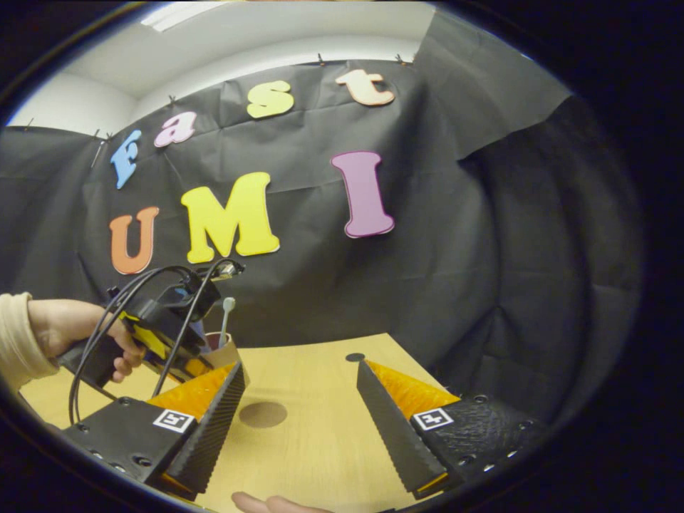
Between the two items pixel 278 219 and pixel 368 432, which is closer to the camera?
pixel 368 432

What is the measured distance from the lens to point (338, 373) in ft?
1.548

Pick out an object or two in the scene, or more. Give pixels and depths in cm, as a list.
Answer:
- coaster (262, 413): 30.7 cm

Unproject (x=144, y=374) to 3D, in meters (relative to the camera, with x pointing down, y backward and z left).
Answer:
(0.395, -0.391, 0.550)

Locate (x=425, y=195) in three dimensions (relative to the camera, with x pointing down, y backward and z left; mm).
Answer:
(-216, -676, -269)

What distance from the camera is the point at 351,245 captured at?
27.04 inches

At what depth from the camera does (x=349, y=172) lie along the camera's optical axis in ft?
2.170

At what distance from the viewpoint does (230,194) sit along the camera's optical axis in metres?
0.706

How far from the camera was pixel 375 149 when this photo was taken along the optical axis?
67.3 cm

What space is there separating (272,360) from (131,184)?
3.558 feet

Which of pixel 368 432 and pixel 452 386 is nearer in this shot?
pixel 368 432

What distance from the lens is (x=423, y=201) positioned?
67.7 cm

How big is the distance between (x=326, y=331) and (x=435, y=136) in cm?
85.1

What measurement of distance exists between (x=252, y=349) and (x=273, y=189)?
24.02 inches

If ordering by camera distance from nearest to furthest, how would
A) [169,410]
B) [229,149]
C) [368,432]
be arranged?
[169,410], [368,432], [229,149]

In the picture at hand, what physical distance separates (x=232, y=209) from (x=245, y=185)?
0.337ft

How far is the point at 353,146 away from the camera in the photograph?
2.253ft

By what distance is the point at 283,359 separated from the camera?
1.909 feet
